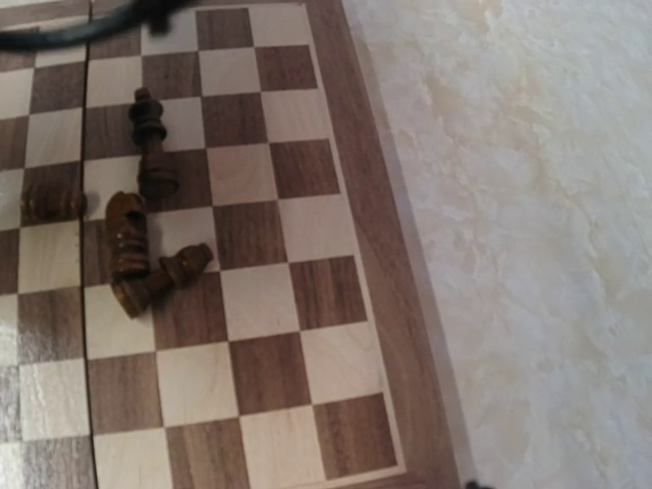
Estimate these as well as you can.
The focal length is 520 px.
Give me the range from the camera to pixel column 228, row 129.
24.6 centimetres.
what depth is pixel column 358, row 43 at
31.1 centimetres.
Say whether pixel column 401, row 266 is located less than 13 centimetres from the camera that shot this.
No.
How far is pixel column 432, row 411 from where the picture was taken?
21.0 centimetres.
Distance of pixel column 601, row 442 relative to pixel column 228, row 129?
24.7 centimetres.
